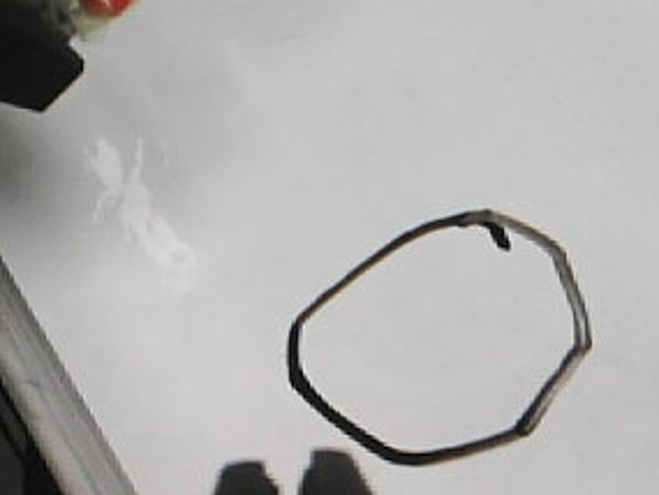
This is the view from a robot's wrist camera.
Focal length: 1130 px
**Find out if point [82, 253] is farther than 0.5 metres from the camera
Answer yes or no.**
No.

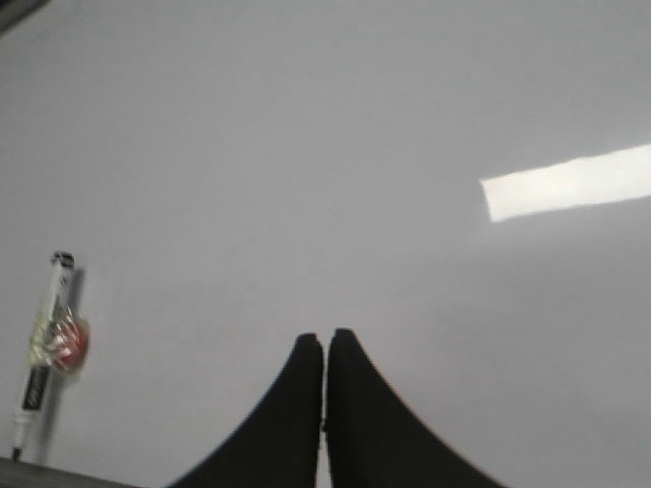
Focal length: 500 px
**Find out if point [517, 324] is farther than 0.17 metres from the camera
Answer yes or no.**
Yes.

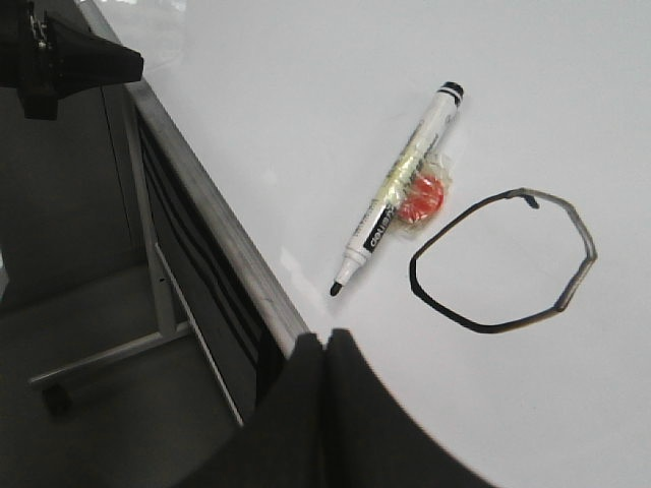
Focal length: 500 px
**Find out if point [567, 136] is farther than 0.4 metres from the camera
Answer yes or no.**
No.

